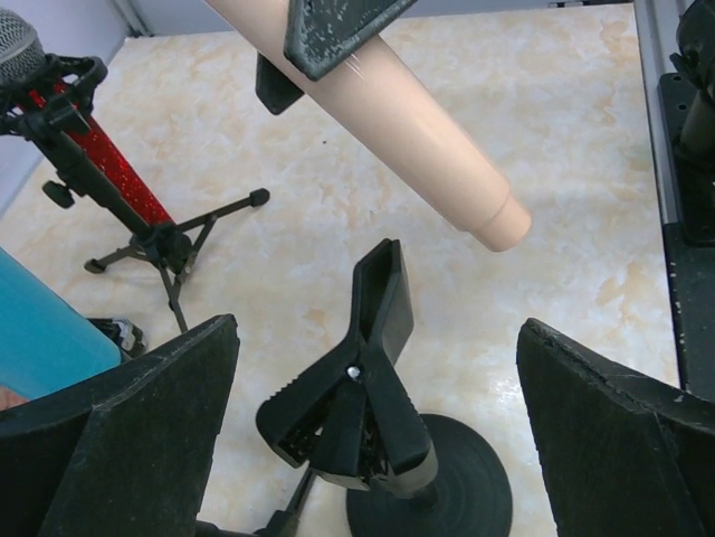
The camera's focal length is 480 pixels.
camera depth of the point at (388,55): 0.170 m
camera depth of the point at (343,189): 0.487 m
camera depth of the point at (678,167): 0.400 m
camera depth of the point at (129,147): 0.601 m
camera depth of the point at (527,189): 0.438 m
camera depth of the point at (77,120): 0.323 m
